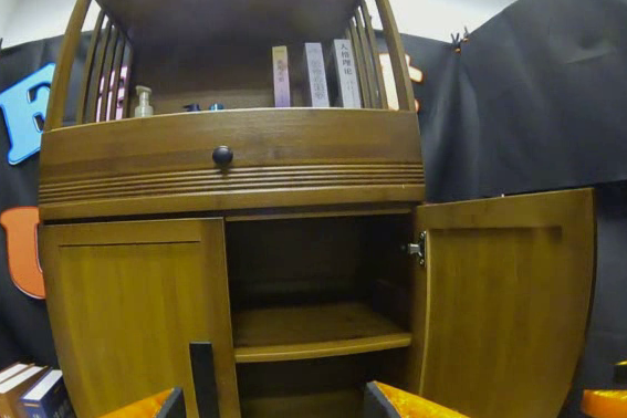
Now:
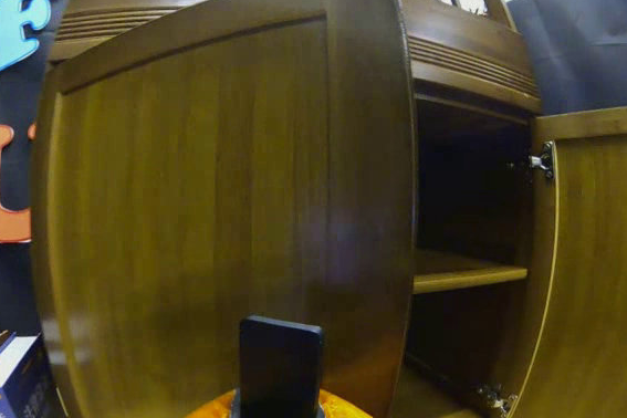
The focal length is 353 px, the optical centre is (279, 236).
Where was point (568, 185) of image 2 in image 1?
[438, 271]
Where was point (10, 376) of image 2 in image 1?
[45, 394]
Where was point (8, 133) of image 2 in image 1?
[37, 214]
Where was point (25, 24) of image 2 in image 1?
[36, 115]
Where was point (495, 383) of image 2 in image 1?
out of view
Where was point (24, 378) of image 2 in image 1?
[55, 396]
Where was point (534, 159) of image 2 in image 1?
[413, 246]
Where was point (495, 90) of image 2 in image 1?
[364, 193]
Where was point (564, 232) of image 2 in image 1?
[434, 311]
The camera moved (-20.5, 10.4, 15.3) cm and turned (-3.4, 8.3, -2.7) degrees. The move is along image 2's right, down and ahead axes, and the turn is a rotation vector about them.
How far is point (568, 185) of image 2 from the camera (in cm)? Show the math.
Match in image 1: (438, 271)
Lens distortion: too large to triangulate
Depth by eye ≈ 31.8 cm
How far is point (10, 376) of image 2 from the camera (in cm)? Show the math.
Match in image 1: (45, 394)
Lens distortion: too large to triangulate
Depth by eye ≈ 26.5 cm
